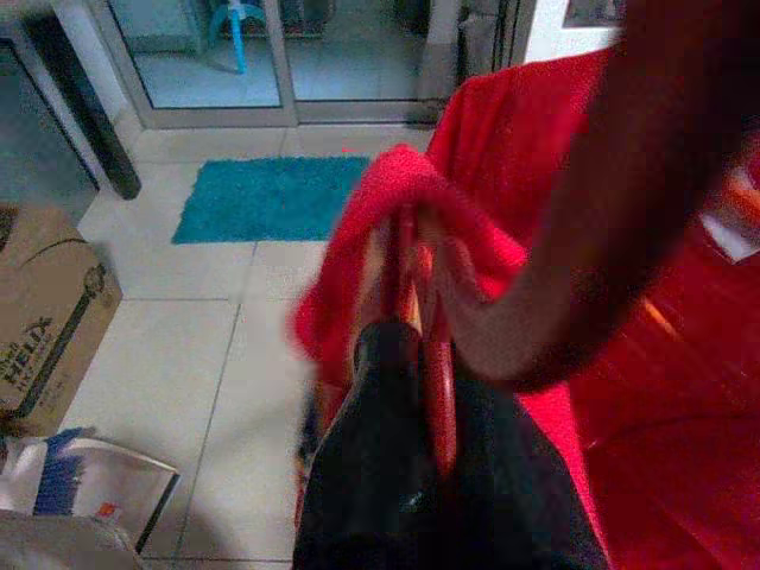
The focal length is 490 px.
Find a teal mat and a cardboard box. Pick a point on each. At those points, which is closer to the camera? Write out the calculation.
Teal mat: at (267, 197), depth ≈ 121.6 cm
Cardboard box: at (42, 310), depth ≈ 82.2 cm
Compare the depths: 82.2 < 121.6
Closer: cardboard box
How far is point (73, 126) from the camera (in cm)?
108.9
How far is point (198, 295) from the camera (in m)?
1.043
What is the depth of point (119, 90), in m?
1.251
